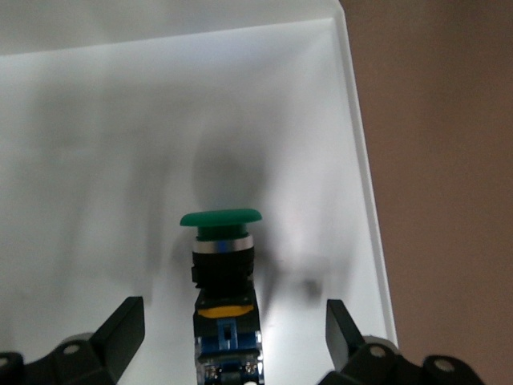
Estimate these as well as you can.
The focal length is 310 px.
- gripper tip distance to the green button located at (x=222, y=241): 46 millimeters
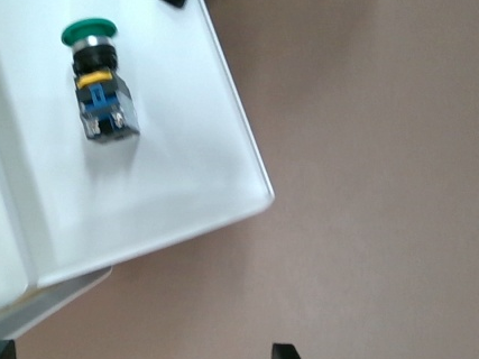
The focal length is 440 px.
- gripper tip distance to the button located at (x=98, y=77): 189 millimeters
